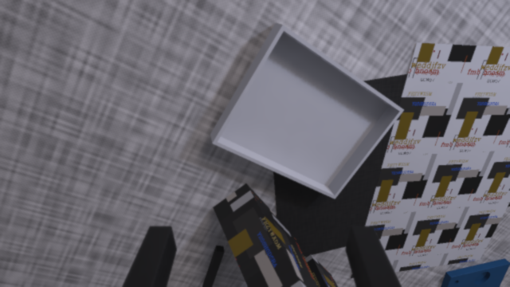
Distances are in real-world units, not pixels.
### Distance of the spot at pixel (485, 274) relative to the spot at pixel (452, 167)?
~238 millimetres

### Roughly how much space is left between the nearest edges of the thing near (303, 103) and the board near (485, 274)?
~271 millimetres

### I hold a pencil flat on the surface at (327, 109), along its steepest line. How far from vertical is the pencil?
~90 degrees

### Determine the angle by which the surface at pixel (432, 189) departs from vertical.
~90 degrees

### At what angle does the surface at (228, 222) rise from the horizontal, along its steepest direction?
~64 degrees

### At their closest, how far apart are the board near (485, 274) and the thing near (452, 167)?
~11 millimetres

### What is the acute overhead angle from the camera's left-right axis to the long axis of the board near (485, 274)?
~2 degrees

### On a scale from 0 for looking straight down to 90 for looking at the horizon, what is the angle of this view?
~29 degrees

